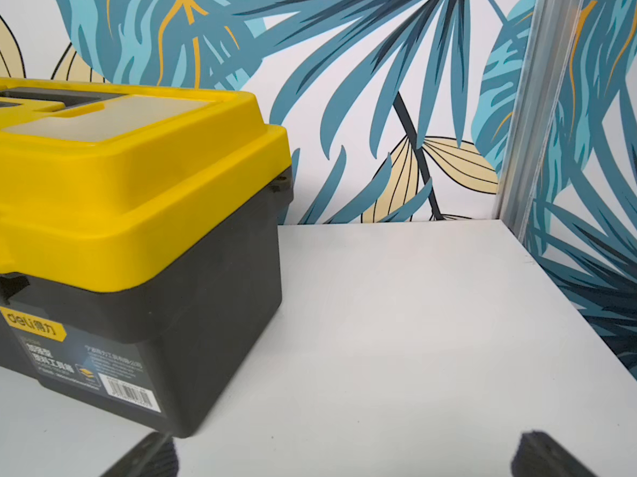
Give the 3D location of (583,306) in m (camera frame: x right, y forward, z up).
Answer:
(0.298, 0.383, -0.071)

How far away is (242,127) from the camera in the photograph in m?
0.236

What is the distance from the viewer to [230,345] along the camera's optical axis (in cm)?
26.6

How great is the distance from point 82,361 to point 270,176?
0.519 feet

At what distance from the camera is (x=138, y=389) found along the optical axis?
0.734 feet

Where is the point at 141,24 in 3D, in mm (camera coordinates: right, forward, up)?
(-193, 418, 220)

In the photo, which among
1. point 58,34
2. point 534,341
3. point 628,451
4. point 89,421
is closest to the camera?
point 628,451

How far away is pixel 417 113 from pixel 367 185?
0.353 ft

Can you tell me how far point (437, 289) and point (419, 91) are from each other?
0.236 meters

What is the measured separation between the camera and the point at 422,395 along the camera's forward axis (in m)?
0.263

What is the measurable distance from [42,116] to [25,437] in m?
0.196

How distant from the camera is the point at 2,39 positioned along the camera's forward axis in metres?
0.424

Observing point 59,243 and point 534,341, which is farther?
point 534,341

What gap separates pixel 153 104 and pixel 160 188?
97 millimetres

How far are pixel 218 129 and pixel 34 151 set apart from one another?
0.278 ft

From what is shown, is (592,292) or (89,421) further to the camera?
(592,292)

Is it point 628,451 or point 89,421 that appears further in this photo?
point 89,421

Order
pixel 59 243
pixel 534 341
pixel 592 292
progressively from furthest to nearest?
1. pixel 592 292
2. pixel 534 341
3. pixel 59 243

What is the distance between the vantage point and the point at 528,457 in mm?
86

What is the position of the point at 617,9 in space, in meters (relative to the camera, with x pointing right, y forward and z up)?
(0.282, 0.322, 0.200)

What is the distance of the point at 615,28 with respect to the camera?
1.064 feet

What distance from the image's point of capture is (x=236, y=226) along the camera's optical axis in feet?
0.738

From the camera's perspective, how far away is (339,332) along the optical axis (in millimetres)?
321
